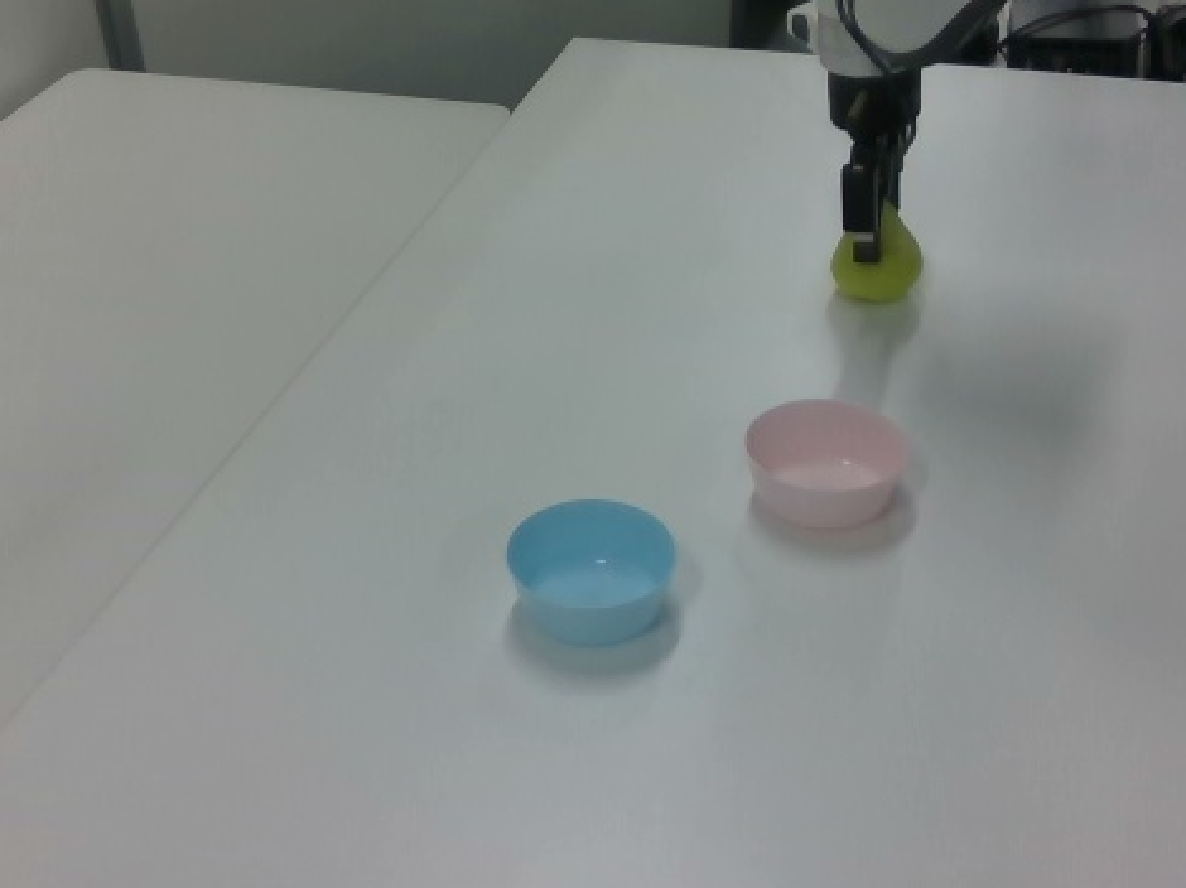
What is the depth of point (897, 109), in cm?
125.3
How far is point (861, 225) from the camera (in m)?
1.286
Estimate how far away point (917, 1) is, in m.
1.062
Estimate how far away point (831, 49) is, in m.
1.234
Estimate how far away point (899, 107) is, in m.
1.252
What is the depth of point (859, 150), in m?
1.278
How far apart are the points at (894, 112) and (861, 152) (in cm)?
4.4
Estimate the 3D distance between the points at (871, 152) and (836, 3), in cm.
13.3
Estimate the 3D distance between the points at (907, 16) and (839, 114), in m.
0.205
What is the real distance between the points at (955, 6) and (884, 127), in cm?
21.0
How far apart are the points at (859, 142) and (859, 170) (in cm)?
3.1
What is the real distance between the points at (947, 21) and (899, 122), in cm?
19.9
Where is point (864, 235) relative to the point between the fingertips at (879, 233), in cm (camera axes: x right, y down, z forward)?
-2.6, 1.0, -5.3
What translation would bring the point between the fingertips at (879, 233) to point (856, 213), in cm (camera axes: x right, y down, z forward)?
-3.5, -0.8, -6.1
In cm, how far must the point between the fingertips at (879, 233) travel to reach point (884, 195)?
7.6
